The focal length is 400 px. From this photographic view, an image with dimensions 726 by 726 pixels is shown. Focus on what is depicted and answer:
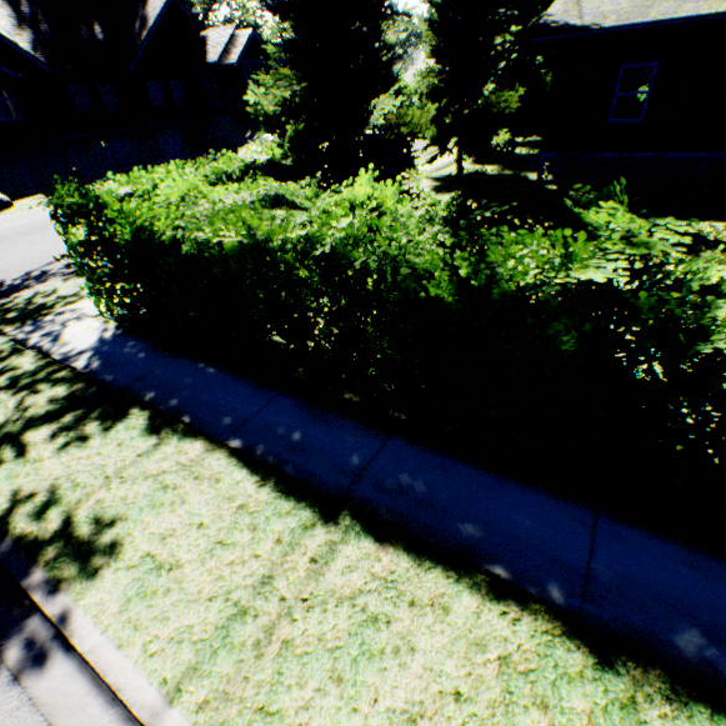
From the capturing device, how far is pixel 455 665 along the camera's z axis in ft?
9.24

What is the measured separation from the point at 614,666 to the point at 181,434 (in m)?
4.84

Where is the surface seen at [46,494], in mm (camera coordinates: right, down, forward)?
(-3494, 1453, 4459)

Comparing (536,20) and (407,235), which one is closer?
(407,235)

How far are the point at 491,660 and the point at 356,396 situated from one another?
11.1ft

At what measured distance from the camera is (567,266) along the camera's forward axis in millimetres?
3021

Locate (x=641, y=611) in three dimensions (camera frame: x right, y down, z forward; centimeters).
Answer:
(213, 190, 300)

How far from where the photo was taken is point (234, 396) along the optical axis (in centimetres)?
567

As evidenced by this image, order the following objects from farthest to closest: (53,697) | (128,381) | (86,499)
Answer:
(128,381) → (86,499) → (53,697)

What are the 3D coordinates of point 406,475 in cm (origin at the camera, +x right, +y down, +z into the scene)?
(47, 121, 426)

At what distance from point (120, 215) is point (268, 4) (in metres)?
6.45

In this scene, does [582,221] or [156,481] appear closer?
[582,221]

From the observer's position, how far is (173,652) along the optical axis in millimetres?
3042

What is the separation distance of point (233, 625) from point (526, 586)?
7.82 ft

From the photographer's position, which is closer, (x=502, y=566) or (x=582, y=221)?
(x=502, y=566)

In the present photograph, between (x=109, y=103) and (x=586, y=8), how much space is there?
138ft

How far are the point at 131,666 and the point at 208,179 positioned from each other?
26.1ft

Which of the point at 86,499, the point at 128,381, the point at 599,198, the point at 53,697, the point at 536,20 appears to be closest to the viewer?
the point at 53,697

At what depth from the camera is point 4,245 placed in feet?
45.9

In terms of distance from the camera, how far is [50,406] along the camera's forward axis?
5.81 m

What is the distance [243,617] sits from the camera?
3207mm

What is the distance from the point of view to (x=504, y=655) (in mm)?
2838

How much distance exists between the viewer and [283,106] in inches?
420
